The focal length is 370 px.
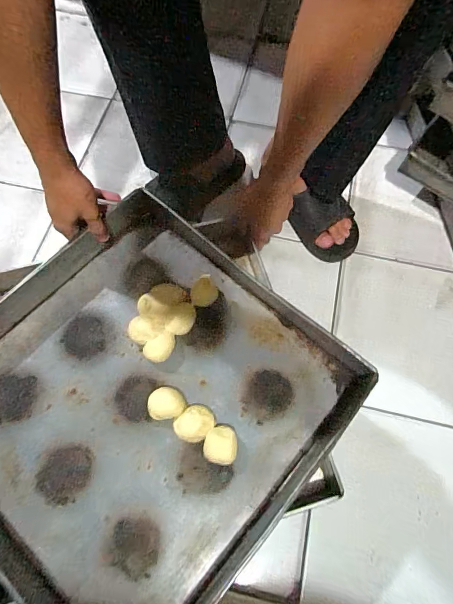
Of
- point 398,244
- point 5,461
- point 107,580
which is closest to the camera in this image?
point 107,580

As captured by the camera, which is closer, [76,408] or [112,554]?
[112,554]

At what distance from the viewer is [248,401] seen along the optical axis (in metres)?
0.515

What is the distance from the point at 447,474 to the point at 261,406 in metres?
0.355

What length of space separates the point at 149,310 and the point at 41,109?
272mm

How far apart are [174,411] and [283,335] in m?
0.191

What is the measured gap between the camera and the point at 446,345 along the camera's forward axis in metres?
0.686

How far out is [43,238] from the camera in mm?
748

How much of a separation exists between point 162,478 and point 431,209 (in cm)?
73.6

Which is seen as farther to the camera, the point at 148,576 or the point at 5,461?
the point at 5,461

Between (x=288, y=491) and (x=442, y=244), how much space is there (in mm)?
593

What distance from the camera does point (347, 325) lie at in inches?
27.19

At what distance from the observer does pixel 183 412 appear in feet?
1.613

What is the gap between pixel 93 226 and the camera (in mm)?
542

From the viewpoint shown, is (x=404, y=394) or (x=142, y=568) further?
(x=404, y=394)

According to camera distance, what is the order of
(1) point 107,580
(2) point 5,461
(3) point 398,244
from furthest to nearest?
(3) point 398,244 > (2) point 5,461 > (1) point 107,580

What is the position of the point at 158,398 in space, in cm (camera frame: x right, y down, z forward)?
(-9.3, 13.2, 50.1)

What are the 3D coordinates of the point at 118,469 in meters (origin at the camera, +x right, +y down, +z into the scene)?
(-0.142, 0.221, 0.484)

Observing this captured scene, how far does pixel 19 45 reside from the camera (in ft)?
1.103

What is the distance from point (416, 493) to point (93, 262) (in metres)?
0.643

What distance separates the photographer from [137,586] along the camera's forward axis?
17.01 inches

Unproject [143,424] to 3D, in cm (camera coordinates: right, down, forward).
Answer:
(-11.4, 16.9, 50.5)

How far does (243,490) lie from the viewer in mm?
470
